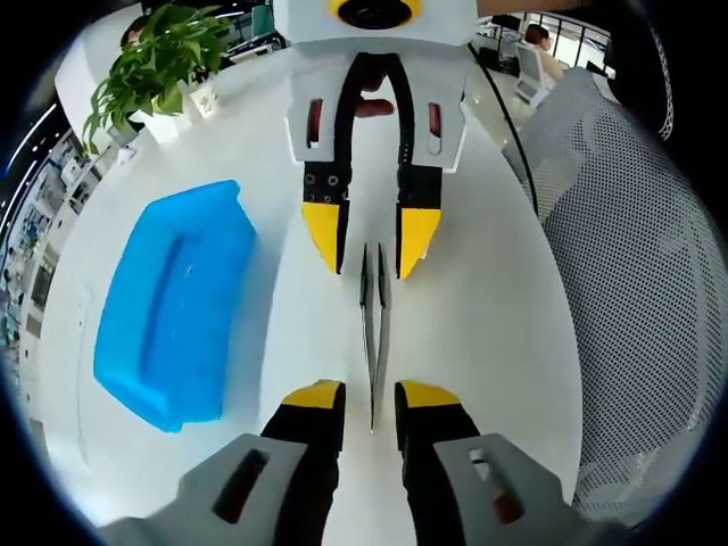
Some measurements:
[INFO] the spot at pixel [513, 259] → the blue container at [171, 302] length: 28.5 cm
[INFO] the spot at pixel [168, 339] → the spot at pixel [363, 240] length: 18.0 cm
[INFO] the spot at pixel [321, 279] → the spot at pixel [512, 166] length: 25.2 cm
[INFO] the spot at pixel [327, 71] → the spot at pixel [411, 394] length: 15.3 cm
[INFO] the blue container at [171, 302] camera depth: 15.5 cm
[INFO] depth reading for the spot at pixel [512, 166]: 22.8 cm
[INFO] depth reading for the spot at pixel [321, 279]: 16.2 cm
